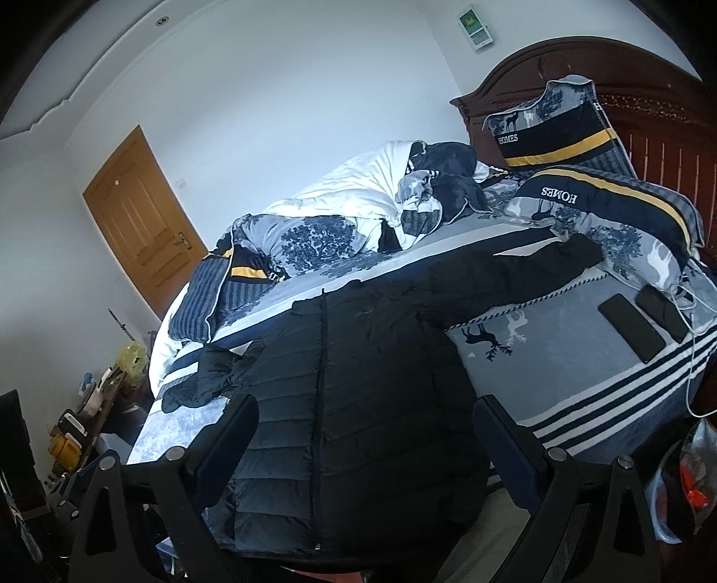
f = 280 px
How far away does the point at x=283, y=210 sit from the point where this was shot? Use a full sentence.
The point at x=283, y=210 sits 111.2 cm from the camera.
How far away does the point at x=452, y=419 sit from the point where this was shot? Use a full sentence.
The point at x=452, y=419 sits 36.5 cm from the camera.
How far away does the point at x=365, y=495 sit from the point where this was shot? Use a full sentence.
The point at x=365, y=495 sits 31.1 cm from the camera.
How far away does the point at x=159, y=379 sit from the point where this was shot? Use a full sentence.
The point at x=159, y=379 sits 102.9 cm from the camera.
